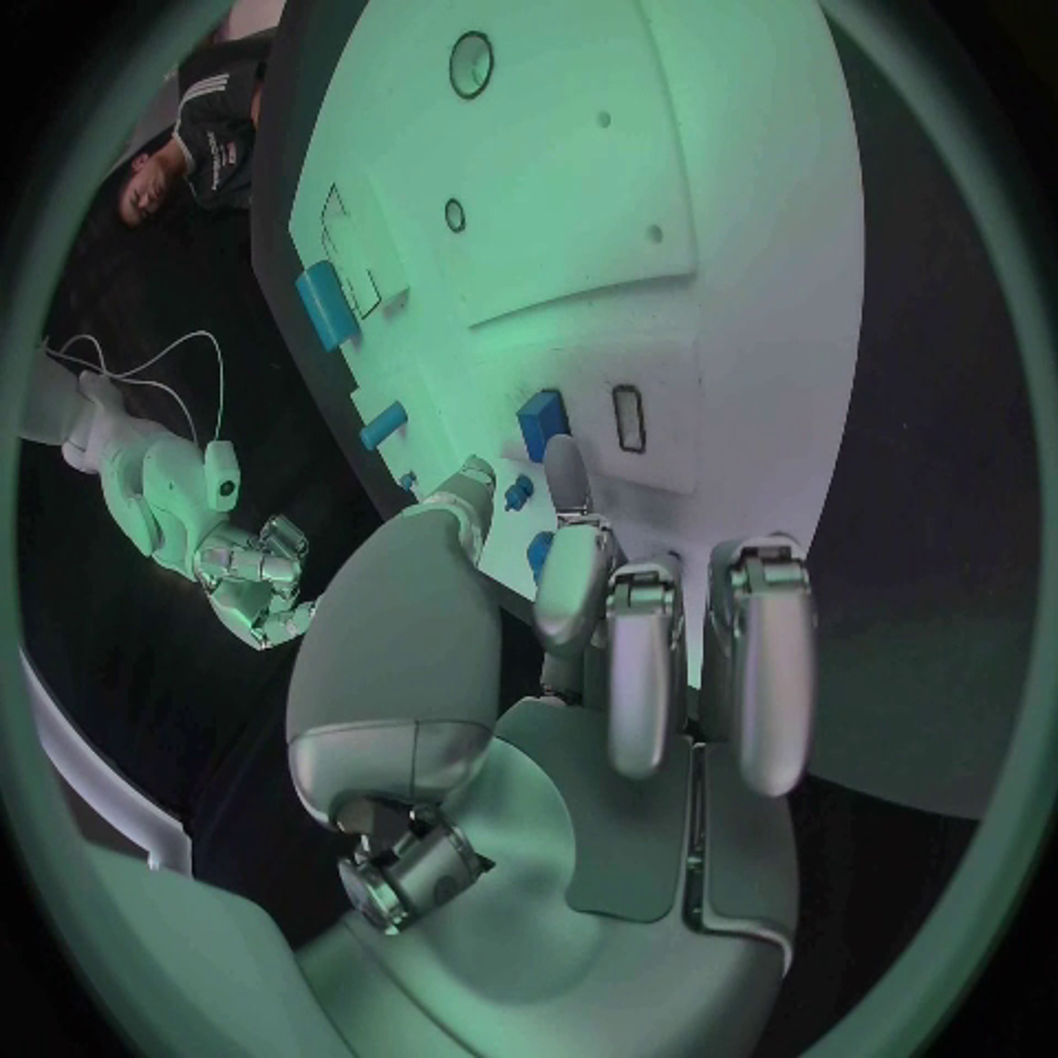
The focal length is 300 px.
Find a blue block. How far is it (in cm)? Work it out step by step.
Pixel: (541, 417)
Endpoints: (523, 431), (566, 419)
Size in the image = sqrt((566 - 523)^2 + (431 - 419)^2) = 45 px
Physical size: about 1.9 cm
Distance = focal length * physical size / size in the image = 300 * 1.9 / 45 = 12.7 cm
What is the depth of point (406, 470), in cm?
28.9
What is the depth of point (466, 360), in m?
0.160
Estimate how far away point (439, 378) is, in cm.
18.5
